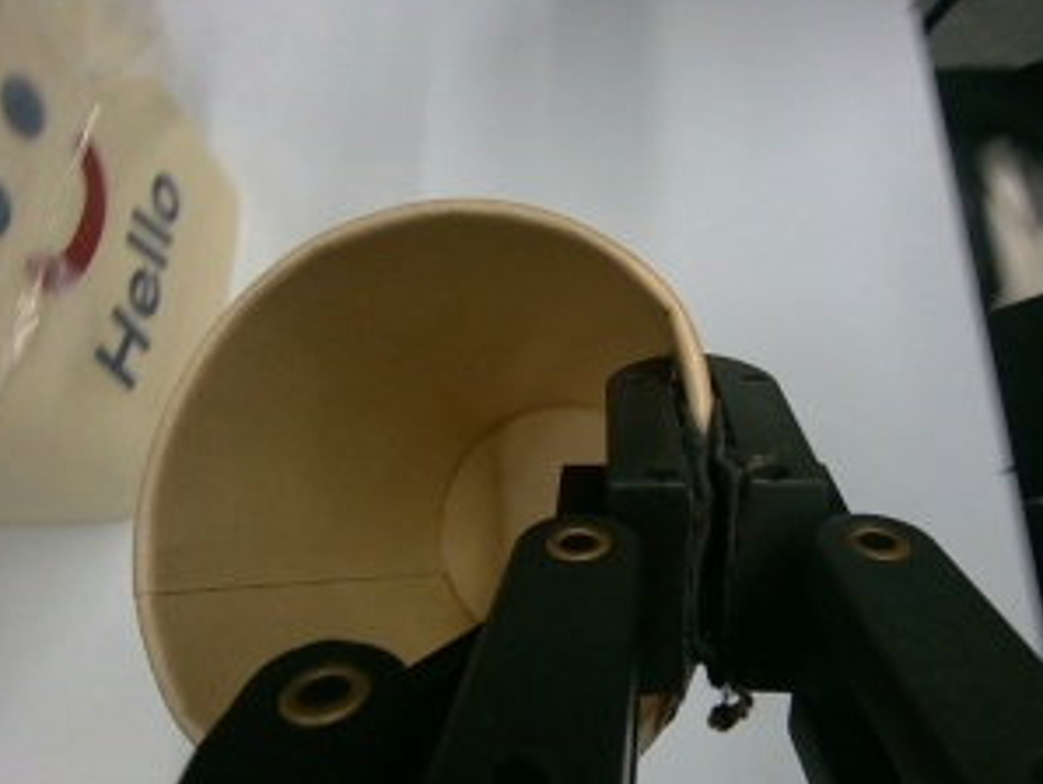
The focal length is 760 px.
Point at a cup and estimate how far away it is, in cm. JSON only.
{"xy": [376, 453], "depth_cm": 17.2}
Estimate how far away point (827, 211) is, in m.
0.287
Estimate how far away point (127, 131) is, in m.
0.216
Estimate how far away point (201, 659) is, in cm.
11.0
